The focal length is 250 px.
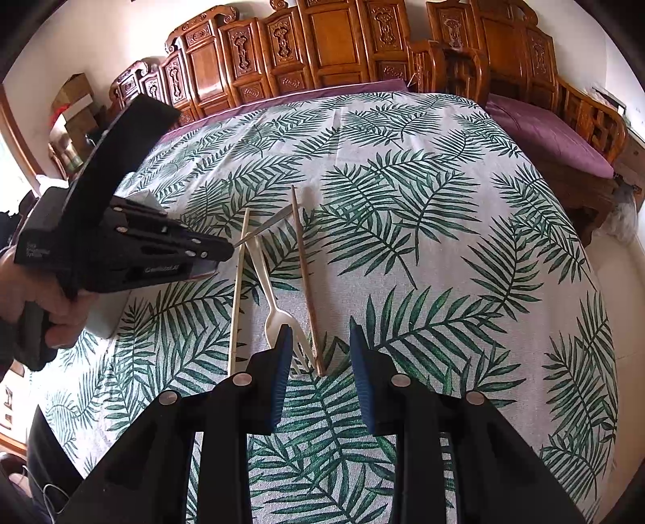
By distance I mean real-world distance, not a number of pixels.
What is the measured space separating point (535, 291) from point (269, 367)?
0.210 m

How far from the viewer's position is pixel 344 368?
15.6 centimetres

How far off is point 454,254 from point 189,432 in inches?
8.31

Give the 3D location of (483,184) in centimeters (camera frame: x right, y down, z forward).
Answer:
(18.6, -10.1, 22.9)

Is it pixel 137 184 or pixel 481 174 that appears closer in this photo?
pixel 481 174

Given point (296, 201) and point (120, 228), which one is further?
point (296, 201)

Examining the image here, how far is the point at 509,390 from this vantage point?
0.118 m

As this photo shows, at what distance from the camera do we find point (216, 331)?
19.0 cm

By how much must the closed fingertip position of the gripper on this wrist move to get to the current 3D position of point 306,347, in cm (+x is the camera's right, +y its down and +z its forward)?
(-1.2, 1.6, 4.0)

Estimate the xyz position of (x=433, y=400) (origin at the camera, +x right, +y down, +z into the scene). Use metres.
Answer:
(0.036, 0.042, 0.067)

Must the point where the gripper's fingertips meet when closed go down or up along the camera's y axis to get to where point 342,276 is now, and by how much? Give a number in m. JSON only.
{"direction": "up", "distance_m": 0.033}

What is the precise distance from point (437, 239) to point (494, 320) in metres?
0.085

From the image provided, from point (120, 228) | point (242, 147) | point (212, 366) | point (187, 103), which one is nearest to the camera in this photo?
point (120, 228)

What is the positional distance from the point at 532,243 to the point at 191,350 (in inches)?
12.99

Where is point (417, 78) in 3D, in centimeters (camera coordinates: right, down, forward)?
(35.7, -71.5, 65.9)

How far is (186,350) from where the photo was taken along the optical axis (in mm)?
185

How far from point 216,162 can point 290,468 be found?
44.5 centimetres

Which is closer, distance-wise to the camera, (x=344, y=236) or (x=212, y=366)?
(x=212, y=366)

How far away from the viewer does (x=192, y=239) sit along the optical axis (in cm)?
17.7

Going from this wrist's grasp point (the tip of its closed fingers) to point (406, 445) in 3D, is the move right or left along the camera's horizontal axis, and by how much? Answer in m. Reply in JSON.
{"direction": "right", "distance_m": 0.021}

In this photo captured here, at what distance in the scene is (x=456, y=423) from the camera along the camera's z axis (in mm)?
60

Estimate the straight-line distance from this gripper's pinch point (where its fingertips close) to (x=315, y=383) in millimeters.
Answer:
45

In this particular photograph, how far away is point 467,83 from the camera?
1.611 ft

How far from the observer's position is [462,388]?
0.426 ft

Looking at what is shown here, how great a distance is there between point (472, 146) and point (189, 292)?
41.0 centimetres

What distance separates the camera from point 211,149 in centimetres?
43.2

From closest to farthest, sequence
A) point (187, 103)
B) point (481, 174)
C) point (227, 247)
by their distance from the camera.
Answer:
point (227, 247)
point (481, 174)
point (187, 103)
